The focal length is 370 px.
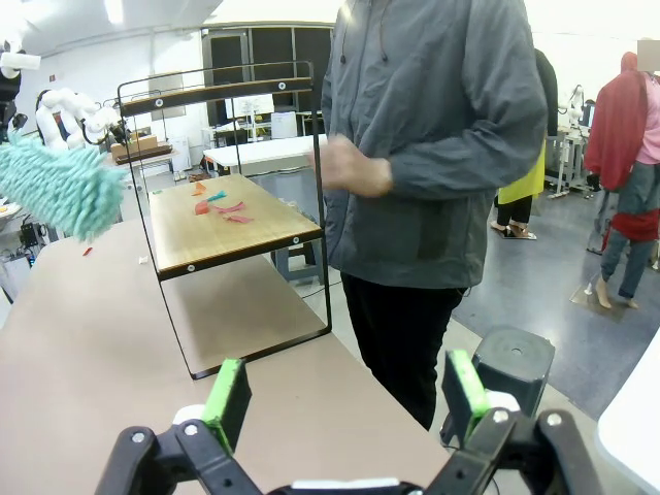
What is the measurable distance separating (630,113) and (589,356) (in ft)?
4.078

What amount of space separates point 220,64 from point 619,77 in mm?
6595

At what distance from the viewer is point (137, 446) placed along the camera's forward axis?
8.2 cm

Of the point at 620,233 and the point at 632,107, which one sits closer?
the point at 632,107

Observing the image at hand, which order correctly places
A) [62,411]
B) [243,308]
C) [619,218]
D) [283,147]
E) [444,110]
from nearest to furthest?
[62,411], [444,110], [243,308], [619,218], [283,147]

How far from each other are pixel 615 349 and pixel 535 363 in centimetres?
96.4

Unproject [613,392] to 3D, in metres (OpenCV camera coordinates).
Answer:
(1.272, 0.609, 1.242)

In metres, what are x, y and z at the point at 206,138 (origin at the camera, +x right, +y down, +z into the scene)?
(-2.144, -2.058, 6.021)

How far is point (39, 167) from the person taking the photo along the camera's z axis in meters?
0.366

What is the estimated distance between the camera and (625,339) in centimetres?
152.1

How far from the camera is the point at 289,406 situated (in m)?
0.408

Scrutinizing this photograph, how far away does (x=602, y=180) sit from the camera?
158.5cm

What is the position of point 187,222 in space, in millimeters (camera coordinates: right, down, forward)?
(-207, -50, 513)

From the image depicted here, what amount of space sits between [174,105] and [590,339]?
6.754 feet

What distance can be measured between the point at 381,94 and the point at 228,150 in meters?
1.860

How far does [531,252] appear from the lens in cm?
252.5

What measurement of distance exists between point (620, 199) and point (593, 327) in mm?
724

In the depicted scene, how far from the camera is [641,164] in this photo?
139.8 cm

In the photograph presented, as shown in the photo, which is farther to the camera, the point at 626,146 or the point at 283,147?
the point at 283,147

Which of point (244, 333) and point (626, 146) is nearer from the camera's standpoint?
point (244, 333)

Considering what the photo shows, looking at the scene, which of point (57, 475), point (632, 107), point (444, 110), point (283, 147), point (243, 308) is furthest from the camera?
point (283, 147)

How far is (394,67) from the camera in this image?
1.720 feet

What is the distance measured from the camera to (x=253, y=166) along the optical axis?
1903 millimetres
